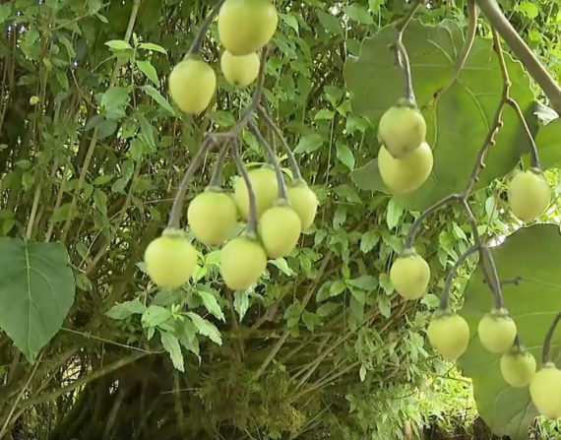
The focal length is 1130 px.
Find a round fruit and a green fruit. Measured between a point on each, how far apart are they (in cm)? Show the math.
Round fruit: at (192, 85), depth ≈ 86.1 cm
Green fruit: at (170, 260), depth ≈ 84.1 cm
Difference across the image ≈ 13.3 cm
Depth difference = 86.1 − 84.1 = 2.0 cm
Total distance = √(difference across the image² + depth difference²) = √(13.3² + 2.0²) = 13.4 cm
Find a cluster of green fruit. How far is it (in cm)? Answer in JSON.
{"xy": [221, 226], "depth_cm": 83.7}
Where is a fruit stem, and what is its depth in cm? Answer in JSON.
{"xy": [249, 190], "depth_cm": 82.2}
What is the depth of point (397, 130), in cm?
83.1
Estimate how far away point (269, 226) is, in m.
0.823
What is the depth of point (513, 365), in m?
0.983
